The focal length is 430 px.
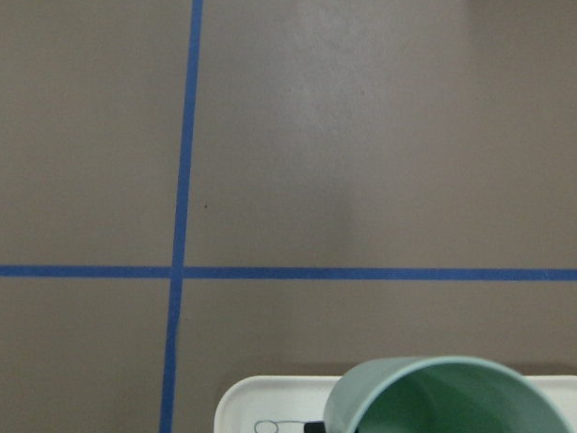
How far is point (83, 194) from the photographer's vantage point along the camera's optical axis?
37.8 cm

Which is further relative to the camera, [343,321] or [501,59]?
[501,59]

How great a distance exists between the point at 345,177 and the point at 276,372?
173 millimetres

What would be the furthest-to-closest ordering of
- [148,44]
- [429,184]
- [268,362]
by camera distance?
[148,44] → [429,184] → [268,362]

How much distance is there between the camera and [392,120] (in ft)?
1.272

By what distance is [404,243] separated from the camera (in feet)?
1.210

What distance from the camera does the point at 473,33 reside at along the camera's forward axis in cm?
40.2

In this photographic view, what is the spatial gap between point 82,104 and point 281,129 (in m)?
0.182

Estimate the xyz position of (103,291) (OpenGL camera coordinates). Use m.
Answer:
(-0.154, -0.062, -0.363)

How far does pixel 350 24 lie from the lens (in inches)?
15.94

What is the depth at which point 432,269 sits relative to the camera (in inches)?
14.36

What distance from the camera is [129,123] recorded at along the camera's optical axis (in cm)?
38.9

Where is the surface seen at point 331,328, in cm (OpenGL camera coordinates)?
(3.6, -9.2, -35.7)

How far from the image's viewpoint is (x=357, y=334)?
356 millimetres

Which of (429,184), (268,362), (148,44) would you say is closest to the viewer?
(268,362)

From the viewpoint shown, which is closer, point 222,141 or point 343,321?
point 343,321

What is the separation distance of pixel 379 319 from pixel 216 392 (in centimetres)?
14.4

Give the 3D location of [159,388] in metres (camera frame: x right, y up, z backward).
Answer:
(-0.103, -0.137, -0.349)

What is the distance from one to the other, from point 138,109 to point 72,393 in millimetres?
245

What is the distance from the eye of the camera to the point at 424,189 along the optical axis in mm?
377

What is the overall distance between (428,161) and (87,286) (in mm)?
311

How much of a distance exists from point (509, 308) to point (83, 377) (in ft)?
1.156
